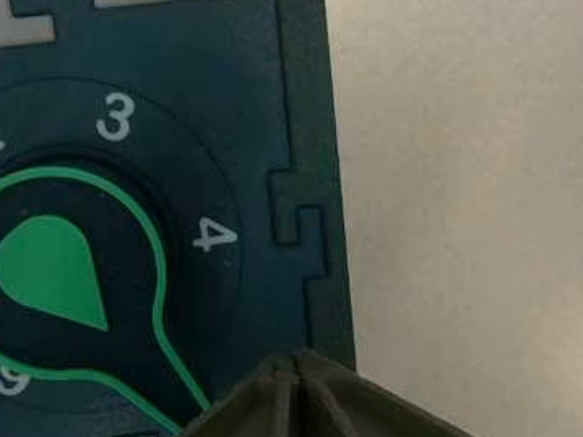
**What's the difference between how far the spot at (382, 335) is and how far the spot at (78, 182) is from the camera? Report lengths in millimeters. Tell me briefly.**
Depth-wise, the spot at (382, 335) exceeds the spot at (78, 182) by 126 mm.

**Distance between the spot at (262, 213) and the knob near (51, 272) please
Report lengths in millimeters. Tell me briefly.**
Measured in 3D, the distance from the spot at (262, 213) to the knob near (51, 272) is 47 mm.

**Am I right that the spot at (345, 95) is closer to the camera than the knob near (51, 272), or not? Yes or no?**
No.

